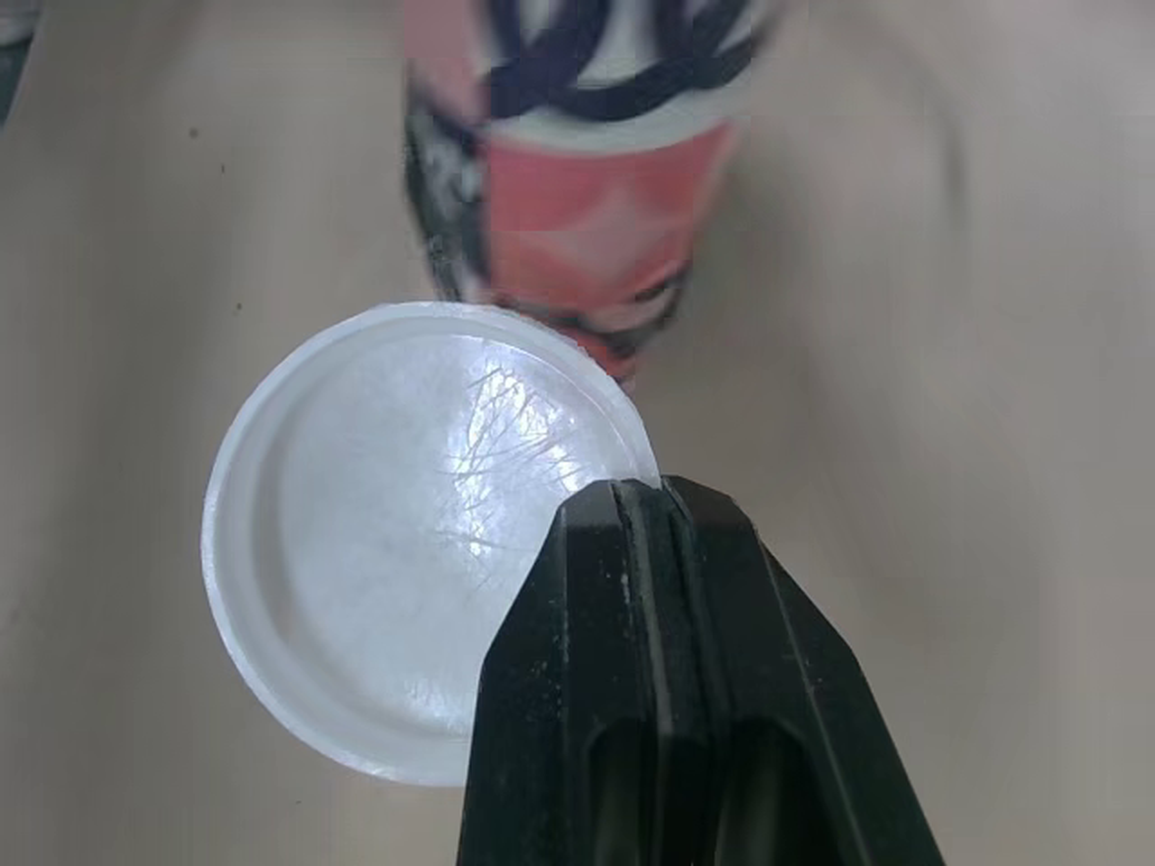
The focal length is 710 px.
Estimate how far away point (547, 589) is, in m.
0.07
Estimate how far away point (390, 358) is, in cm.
10.8
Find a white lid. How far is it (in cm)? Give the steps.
Position in the image: (394, 473)
Edges: (275, 716), (529, 322)
Apparent span = √((529 - 275)² + (716 - 322)²) = 469 px
True span ≈ 6.8 cm
Depth = focal length × true span / apparent span = 710 × 6.8 / 469 = 10.3 cm
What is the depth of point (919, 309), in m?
0.21
